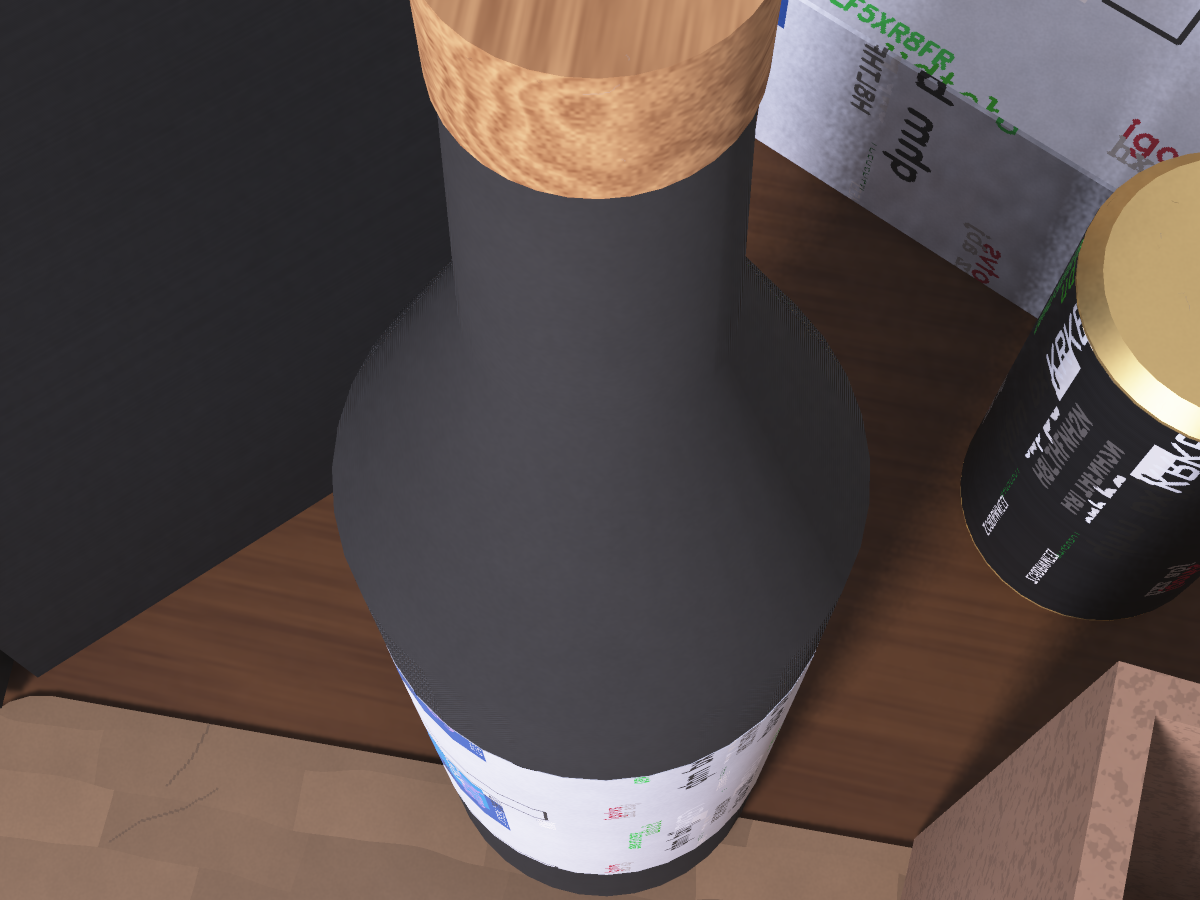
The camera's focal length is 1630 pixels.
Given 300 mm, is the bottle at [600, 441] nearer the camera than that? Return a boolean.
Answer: true
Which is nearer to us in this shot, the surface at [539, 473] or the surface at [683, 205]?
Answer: the surface at [683, 205]
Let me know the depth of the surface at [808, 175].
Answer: 465 mm
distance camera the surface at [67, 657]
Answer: 411 mm
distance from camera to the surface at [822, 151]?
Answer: 451 mm
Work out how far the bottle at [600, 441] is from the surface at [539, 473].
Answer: 9 mm
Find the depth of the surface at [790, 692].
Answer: 257 mm
